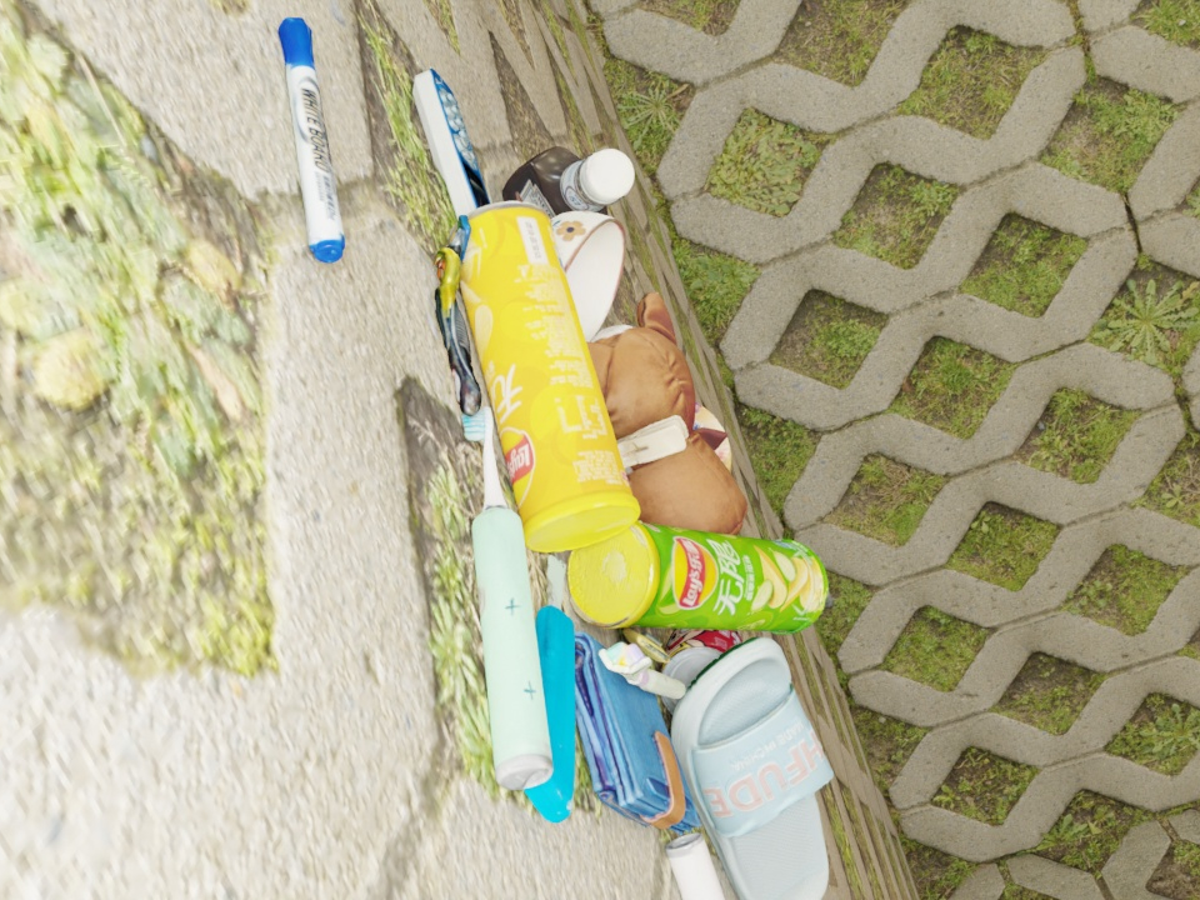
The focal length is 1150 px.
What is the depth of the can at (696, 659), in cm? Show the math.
Opposite edges: (666, 705), (739, 632)
True size across the view ≈ 8.3 cm
Size in the image = sqrt((739 - 666)^2 + (705 - 632)^2) = 103 px
Depth = focal length * true size / size in the image = 1150 * 8.3 / 103 = 92.7 cm
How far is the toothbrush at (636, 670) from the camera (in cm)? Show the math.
Opposite edges: (607, 647), (682, 697)
True size across the view ≈ 5.5 cm
Size in the image = sqrt((682 - 607)^2 + (697 - 647)^2) = 90 px
Depth = focal length * true size / size in the image = 1150 * 5.5 / 90 = 70.3 cm
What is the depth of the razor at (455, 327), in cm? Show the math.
Opposite edges: (458, 218), (473, 416)
True size across the view ≈ 11.4 cm
Size in the image = sqrt((473 - 458)^2 + (416 - 218)^2) = 199 px
Depth = focal length * true size / size in the image = 1150 * 11.4 / 199 = 65.9 cm
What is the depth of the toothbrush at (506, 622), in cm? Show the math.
Opposite edges: (486, 408), (525, 789)
True size across the view ≈ 19.1 cm
Size in the image = sqrt((525 - 486)^2 + (789 - 408)^2) = 383 px
Depth = focal length * true size / size in the image = 1150 * 19.1 / 383 = 57.3 cm
